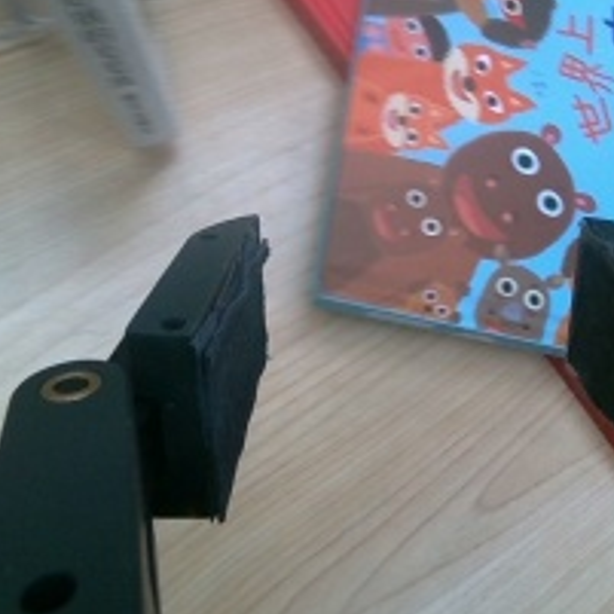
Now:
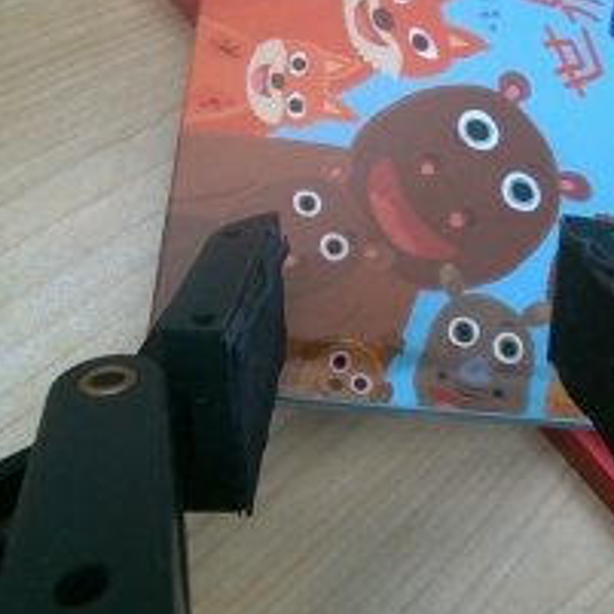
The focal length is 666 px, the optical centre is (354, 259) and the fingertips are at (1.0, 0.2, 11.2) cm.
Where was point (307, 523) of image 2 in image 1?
[394, 402]
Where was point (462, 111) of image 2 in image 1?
[516, 148]
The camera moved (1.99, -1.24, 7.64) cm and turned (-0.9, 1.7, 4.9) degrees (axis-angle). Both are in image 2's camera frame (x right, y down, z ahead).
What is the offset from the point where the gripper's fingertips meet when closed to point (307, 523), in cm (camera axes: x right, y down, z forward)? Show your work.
Match in image 1: (394, 402)
Lens distortion: small
With the camera's turn undone = (394, 402) rotated by (0.9, -1.7, -4.9) degrees = (386, 388)
Disparity in y = 388 - 523 = -135 px
Pixels from centre = 388 - 259 = 129 px
Depth = (focal length · move down - pixels from centre · move ahead) / disparity = (666 · (-1.24) - 129 · 7.64) / (-135) = (-825.84 - 985.56) / (-135) = -1811.4 / (-135) = 13.4 cm
Right of the camera = (x - centre x) · depth / focal length = (307 - 354) · 13.4 / 666 = -0.9 cm
Down from the camera = (y - centre y) · depth / focal length = (523 - 259) · 13.4 / 666 = 5.3 cm
Offset = (right, down, depth) - fingertips = (-0.9, 5.3, 13.4) - (1.0, 0.2, 11.2) = (-1.9, 5.1, 2.2) cm
Between the fingers? no
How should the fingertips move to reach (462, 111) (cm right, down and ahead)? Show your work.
Match in image 1: (516, 148)
Lens distortion: small
With the camera's turn undone = (516, 148) rotated by (0.9, -1.7, -4.9) degrees = (485, 125)
Disparity in x = 485 - 462 = 23 px
Pixels from centre = 485 - 354 = 131 px
Depth = (focal length · move right - pixels from centre · move ahead) / disparity = (666 · 1.99 - 131 · 7.64) / 23 = (1325.34 - 1000.84) / 23 = 324.5 / 23 = 14.1 cm
Right of the camera = (x - centre x) · depth / focal length = (462 - 354) · 14.1 / 666 = 2.3 cm
Down from the camera = (y - centre y) · depth / focal length = (111 - 259) · 14.1 / 666 = -3.1 cm
Offset = (right, down, depth) - fingertips = (2.3, -3.1, 14.1) - (1.0, 0.2, 11.2) = (1.3, -3.3, 2.9) cm
Between the fingers? no
